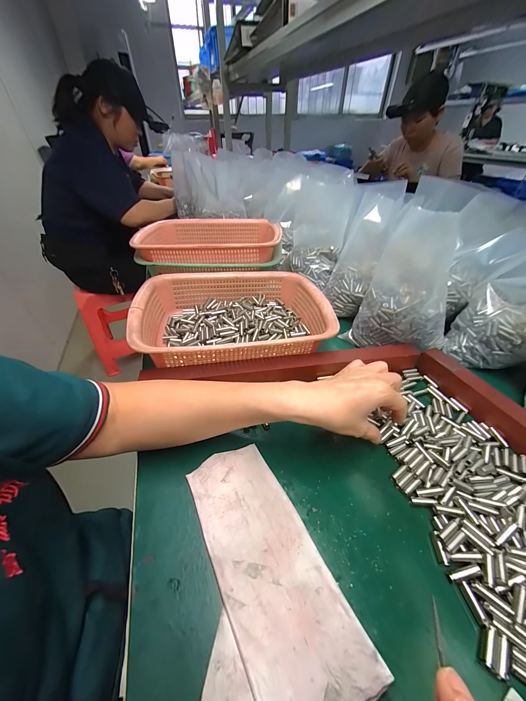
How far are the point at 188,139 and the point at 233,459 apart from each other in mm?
2795

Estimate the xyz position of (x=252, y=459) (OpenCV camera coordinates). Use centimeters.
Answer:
(-1.2, 12.2, 28.9)

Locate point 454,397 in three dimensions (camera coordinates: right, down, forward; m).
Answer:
(0.268, 0.066, 0.361)

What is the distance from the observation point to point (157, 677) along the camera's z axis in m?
0.174

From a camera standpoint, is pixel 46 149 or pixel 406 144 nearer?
pixel 406 144

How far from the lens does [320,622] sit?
194 millimetres

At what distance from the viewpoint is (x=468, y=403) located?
35.0 cm

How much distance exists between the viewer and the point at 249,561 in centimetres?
22.1

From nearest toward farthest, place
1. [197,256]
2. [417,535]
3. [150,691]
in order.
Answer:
[150,691], [417,535], [197,256]

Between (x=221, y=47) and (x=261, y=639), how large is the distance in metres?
1.804

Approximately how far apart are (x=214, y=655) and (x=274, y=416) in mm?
171

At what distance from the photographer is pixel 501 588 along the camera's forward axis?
207mm

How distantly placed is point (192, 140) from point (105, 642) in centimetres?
294.0

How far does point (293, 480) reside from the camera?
277mm

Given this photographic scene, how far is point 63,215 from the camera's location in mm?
938

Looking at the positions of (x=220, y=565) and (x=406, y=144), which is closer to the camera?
(x=220, y=565)

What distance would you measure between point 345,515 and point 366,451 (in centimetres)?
7.8

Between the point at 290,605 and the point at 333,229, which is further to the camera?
the point at 333,229

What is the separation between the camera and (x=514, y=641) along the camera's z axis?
7.32 inches

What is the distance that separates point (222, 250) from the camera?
479mm

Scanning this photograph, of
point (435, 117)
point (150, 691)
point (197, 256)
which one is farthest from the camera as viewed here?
point (435, 117)

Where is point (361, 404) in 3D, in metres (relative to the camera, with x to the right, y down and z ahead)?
(0.094, 0.052, 0.245)

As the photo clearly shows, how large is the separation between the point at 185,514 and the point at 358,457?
7.62 inches
